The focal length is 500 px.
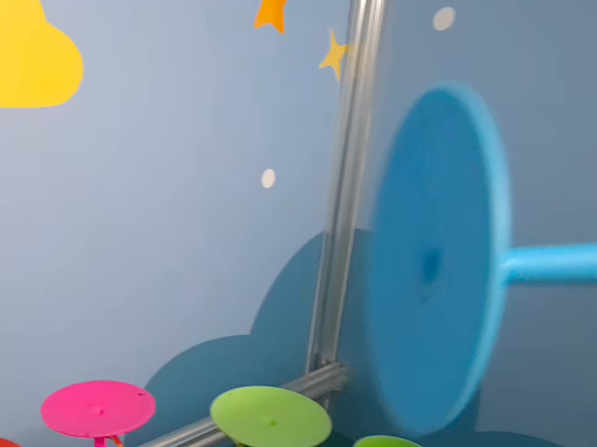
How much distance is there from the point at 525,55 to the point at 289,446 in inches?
23.87

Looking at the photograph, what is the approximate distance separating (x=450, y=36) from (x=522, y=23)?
3.06 inches

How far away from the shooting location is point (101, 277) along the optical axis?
55.9 cm

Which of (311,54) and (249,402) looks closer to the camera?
(249,402)

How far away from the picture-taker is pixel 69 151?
1.672 feet

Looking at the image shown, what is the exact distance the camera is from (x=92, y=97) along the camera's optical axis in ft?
1.718

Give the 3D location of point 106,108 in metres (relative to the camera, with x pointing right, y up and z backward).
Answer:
(-0.203, 0.113, -0.539)

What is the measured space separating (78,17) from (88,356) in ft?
1.094

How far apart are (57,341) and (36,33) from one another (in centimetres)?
29.0

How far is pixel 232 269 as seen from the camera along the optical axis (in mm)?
736

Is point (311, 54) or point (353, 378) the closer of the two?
point (311, 54)

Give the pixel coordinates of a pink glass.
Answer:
(96, 407)

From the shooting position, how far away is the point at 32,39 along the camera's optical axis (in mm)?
469

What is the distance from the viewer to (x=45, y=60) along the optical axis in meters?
0.479

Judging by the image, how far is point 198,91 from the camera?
0.637 m

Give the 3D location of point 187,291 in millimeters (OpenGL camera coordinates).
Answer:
(-148, -84, -672)

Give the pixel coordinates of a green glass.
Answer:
(270, 417)

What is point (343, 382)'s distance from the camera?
916 millimetres
